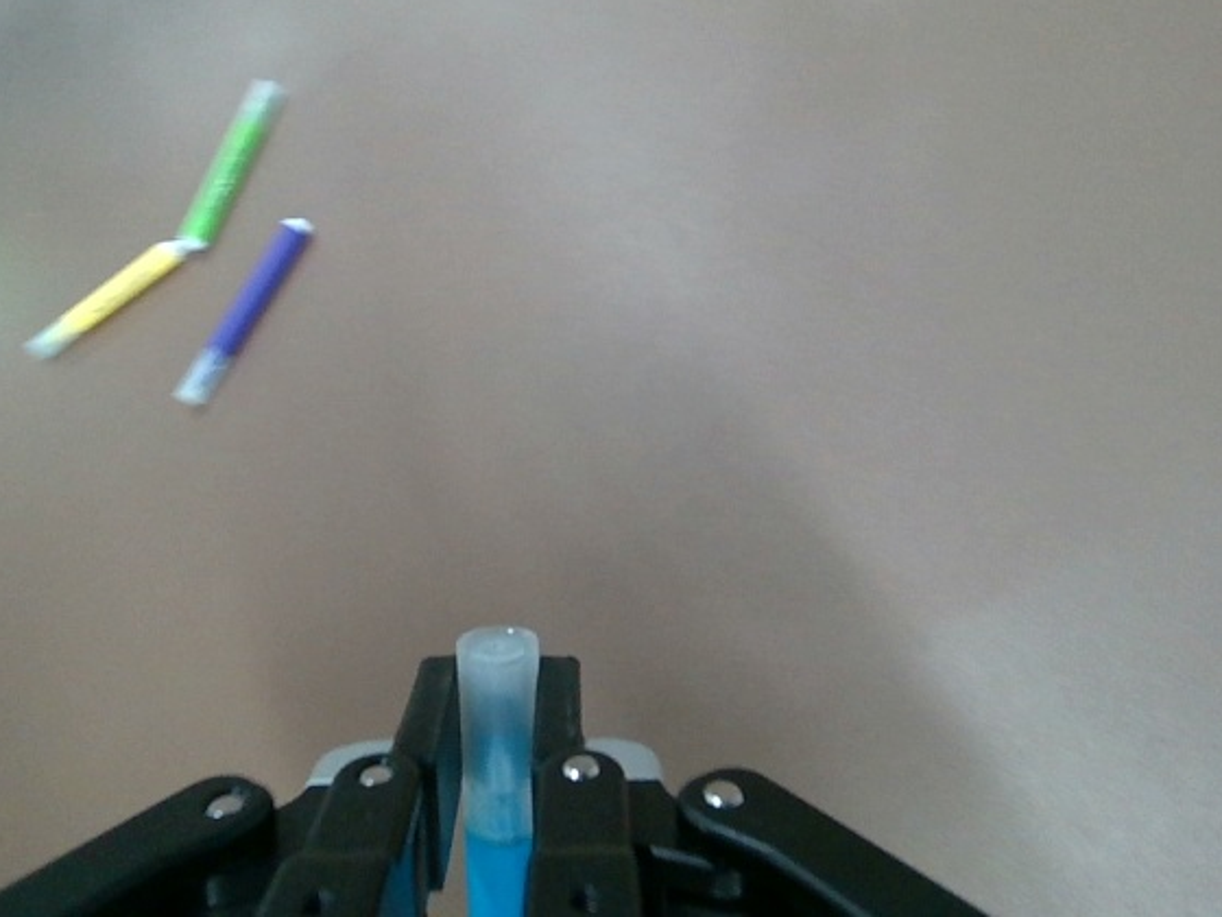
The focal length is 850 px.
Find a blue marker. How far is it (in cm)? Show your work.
Location: (295, 230)
Edge pixels: (187, 402), (303, 220)
Apparent size = √((303 - 187)² + (402 - 220)²) = 216 px
True size ≈ 13.4 cm
Distance from the camera = focal length · true size / apparent size = 850 · 13.4 / 216 = 52.7 cm
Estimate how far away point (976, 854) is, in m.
0.297
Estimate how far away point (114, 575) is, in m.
0.504
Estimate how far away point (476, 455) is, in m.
0.433
